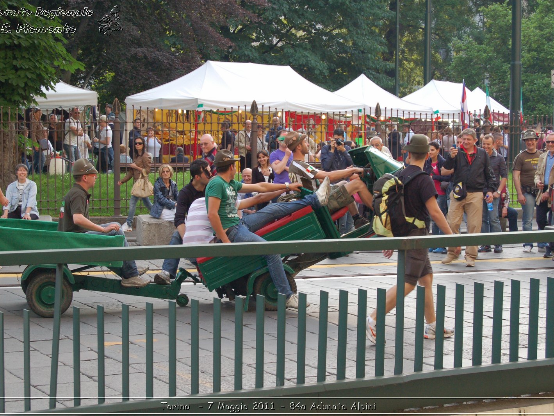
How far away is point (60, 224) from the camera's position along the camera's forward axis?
7.20 m

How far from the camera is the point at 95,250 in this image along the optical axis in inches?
129

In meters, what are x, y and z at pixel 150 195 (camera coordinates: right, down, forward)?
(-2.34, -0.23, 12.93)

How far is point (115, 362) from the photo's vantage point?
3436 mm

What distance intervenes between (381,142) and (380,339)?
31.1 feet

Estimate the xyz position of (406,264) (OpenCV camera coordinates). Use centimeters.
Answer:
(73, 32, 398)

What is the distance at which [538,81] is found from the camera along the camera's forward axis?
4175 cm

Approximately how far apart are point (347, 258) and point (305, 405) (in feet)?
9.19

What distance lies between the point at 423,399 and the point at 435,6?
52.4m

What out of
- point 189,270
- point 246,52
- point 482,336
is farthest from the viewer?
point 246,52

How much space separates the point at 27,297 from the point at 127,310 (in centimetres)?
54

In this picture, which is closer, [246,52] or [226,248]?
[226,248]

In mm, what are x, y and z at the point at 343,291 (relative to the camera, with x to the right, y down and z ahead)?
(375, 469, 3966)

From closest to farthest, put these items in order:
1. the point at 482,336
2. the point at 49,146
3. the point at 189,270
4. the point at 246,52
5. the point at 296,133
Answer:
the point at 482,336 < the point at 189,270 < the point at 296,133 < the point at 49,146 < the point at 246,52

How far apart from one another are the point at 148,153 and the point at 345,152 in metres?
3.66

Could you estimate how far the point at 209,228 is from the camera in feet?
23.2

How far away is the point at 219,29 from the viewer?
3662cm

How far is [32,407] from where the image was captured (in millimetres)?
3250

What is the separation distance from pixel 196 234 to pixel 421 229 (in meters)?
2.30

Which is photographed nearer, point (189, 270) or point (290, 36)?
point (189, 270)

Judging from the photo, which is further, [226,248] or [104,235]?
[104,235]

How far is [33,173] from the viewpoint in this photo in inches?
521

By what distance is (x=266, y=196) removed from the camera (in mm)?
7323
